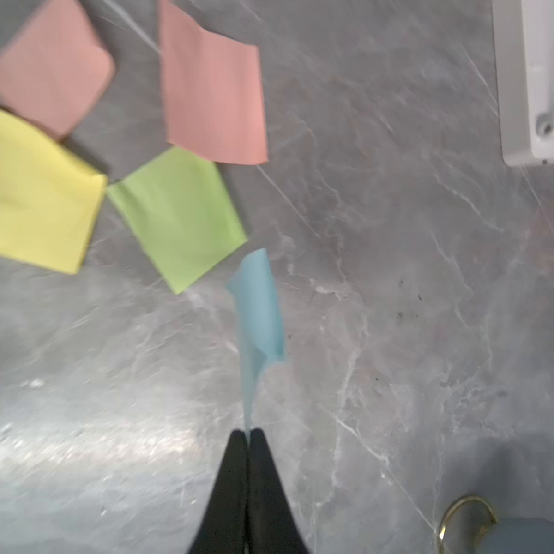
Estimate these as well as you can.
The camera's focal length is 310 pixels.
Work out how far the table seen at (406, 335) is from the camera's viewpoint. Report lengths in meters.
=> about 0.246 m
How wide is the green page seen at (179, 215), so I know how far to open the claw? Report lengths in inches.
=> about 2.6 in
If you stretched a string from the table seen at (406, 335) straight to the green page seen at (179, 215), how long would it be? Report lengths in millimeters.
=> about 194 mm
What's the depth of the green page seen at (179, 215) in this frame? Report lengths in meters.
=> about 0.201 m
